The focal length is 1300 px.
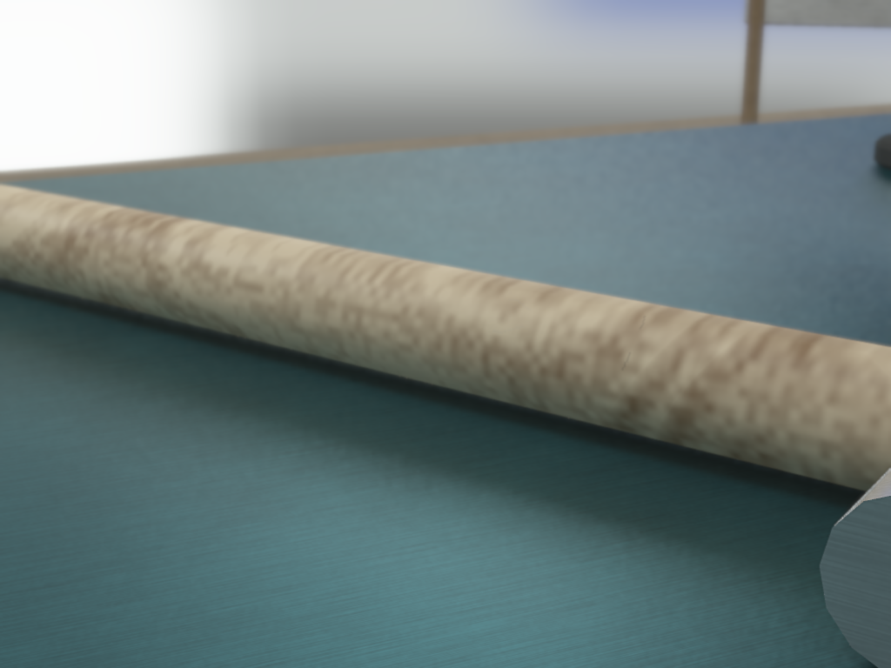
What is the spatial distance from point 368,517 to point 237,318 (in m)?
0.088

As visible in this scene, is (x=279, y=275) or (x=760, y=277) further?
(x=760, y=277)

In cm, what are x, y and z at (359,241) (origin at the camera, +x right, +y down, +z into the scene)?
(-2.6, -2.8, 39.5)

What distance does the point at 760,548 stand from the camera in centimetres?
20.3

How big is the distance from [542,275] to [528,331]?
0.374 feet

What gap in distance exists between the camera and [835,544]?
0.169m

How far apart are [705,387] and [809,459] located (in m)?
0.021

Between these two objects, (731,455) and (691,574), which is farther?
(731,455)

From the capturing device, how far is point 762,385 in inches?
8.57

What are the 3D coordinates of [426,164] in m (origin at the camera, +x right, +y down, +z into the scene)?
(-0.007, -0.067, 0.514)

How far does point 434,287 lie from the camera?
10.23 inches

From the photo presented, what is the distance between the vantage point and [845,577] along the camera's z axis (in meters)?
0.169

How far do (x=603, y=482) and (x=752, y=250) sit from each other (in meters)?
0.175

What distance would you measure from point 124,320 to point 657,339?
14.6 centimetres

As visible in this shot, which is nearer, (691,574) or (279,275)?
(691,574)

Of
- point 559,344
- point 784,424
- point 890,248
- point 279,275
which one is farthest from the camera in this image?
point 890,248

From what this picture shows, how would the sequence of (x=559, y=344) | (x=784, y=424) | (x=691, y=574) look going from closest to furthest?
(x=691, y=574)
(x=784, y=424)
(x=559, y=344)

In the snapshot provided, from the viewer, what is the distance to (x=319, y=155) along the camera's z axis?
184.46 inches

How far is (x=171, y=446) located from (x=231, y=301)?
53mm

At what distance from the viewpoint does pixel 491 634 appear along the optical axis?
179mm

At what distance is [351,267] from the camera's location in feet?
0.895

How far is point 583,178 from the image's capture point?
48.6cm

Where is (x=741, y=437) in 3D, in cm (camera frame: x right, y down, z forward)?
(5.1, 1.8, 22.2)
